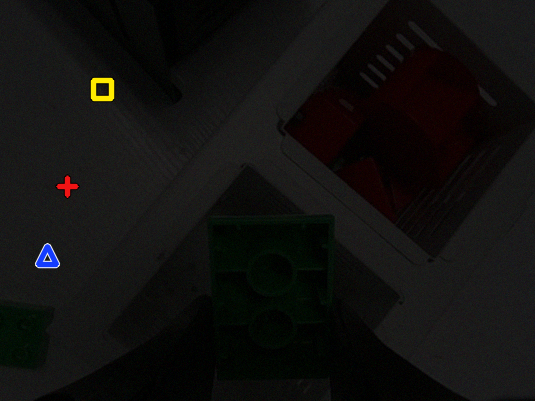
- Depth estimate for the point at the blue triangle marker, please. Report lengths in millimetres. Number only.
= 293
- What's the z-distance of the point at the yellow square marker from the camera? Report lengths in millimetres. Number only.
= 306
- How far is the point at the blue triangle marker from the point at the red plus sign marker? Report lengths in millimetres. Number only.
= 41
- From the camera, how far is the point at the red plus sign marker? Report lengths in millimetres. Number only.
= 298
